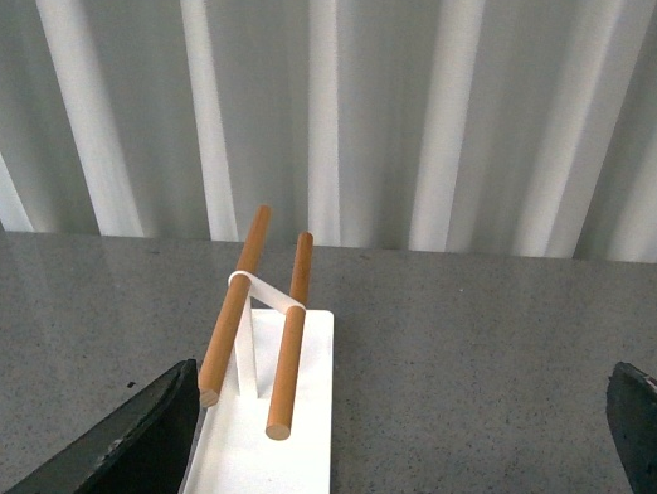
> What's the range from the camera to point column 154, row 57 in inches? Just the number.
24.6
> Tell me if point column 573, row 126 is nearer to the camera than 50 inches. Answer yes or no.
yes
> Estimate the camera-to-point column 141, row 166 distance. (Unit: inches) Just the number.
26.9
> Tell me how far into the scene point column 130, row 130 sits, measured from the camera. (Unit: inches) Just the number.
25.8
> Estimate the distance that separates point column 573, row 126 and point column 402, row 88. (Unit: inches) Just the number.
8.4
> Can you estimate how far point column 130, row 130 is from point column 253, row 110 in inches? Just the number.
6.3
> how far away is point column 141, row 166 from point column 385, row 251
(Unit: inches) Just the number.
13.7
